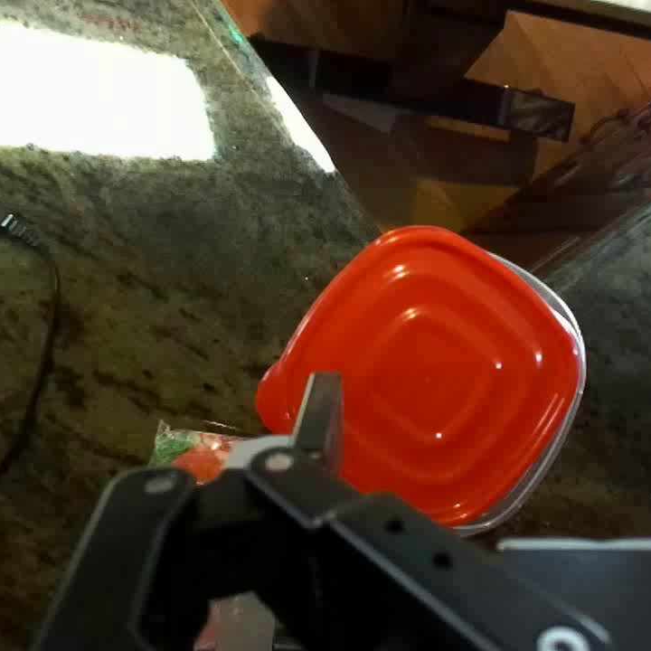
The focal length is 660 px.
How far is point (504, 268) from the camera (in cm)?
37.4
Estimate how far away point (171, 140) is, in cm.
43.9
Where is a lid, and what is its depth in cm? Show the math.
Position in the image: (432, 362)
Edges: (319, 297), (555, 456)
Size in the image = √((555 - 319)² + (456 - 297)²) = 285 px
Physical size ≈ 16.6 cm
Distance from the camera = focal length · physical size / size in the image = 660 · 16.6 / 285 = 38.4 cm
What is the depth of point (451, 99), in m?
1.275
